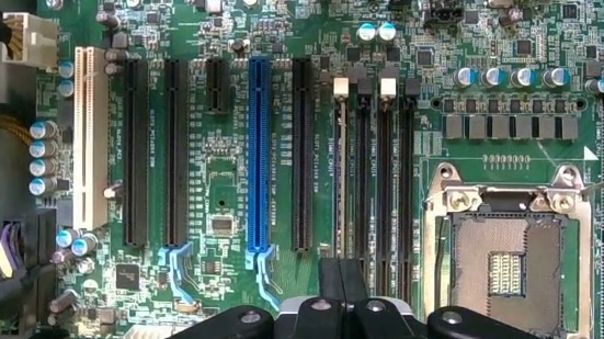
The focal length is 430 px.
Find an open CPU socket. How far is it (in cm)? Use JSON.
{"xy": [509, 255], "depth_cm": 20.0}
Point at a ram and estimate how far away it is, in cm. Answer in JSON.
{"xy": [340, 160], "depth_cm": 20.6}
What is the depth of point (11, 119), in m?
0.20
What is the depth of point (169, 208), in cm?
20.3
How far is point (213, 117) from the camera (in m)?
0.21
